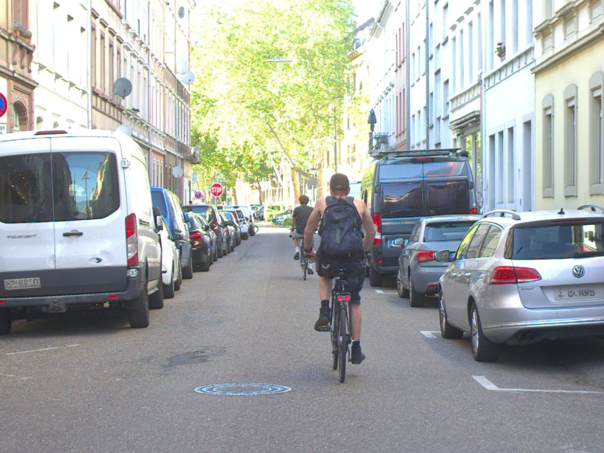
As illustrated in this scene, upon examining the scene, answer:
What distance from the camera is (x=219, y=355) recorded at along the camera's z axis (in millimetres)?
15418

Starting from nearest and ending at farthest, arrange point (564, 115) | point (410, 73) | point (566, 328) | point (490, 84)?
point (566, 328), point (564, 115), point (490, 84), point (410, 73)

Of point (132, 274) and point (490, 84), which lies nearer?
point (132, 274)

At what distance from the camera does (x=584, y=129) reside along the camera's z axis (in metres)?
30.7

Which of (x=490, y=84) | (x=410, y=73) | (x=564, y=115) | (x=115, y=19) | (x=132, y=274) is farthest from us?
(x=410, y=73)

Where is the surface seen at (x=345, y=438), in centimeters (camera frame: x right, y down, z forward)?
(28, 137, 995)

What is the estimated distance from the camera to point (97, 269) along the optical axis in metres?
18.5

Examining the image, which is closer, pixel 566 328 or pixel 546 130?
pixel 566 328

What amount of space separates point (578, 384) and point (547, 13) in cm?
2223

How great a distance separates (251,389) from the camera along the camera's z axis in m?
12.3

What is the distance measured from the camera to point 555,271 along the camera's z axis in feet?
47.2

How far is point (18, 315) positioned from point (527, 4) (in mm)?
21970

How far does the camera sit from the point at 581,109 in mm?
30743

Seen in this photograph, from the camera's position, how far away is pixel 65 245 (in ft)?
60.7

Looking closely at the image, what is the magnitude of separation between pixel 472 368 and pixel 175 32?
64.3 meters

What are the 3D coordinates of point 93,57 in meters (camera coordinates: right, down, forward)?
(-6.35, -5.12, 46.59)

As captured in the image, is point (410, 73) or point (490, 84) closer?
point (490, 84)

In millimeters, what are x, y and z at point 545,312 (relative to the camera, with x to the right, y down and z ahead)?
(2284, 798, 14281)

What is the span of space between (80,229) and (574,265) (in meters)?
6.71

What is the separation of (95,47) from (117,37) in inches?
213

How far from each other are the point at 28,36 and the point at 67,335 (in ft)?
56.3

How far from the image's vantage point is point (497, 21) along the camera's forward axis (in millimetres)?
42960

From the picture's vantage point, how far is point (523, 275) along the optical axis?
14.1 metres
